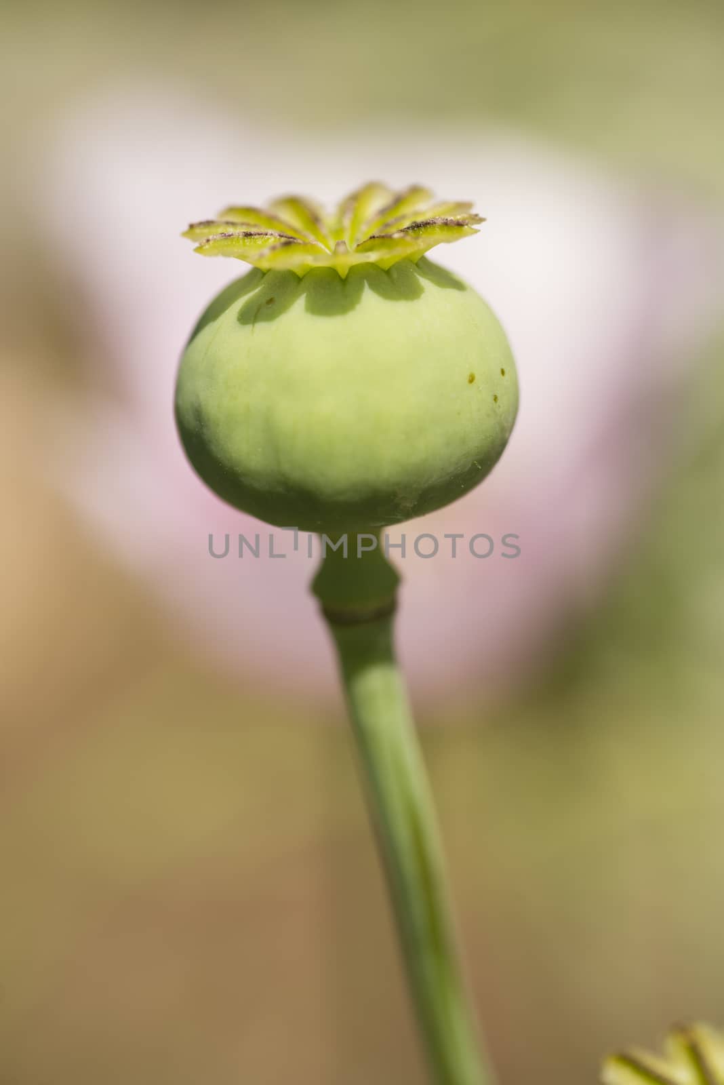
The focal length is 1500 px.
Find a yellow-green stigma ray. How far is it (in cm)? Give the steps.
Position in the image: (335, 231)
Edges: (183, 236), (483, 220)
Apparent size = √((483 − 183)² + (236 − 220)²) = 300 px
Real size ≈ 3.4 cm
Distance = focal length × real size ÷ apparent size = 1500 × 3.4 ÷ 300 = 17.0 cm
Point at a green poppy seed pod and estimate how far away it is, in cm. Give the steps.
Position in the image: (345, 368)
Edges: (329, 534), (367, 186)
Apparent size = √((367 − 329)² + (534 − 186)²) = 350 px
Real size ≈ 3.8 cm
Distance = focal length × real size ÷ apparent size = 1500 × 3.8 ÷ 350 = 16.3 cm
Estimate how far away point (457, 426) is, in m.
0.161
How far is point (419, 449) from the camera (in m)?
0.159
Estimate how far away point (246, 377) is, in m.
0.161
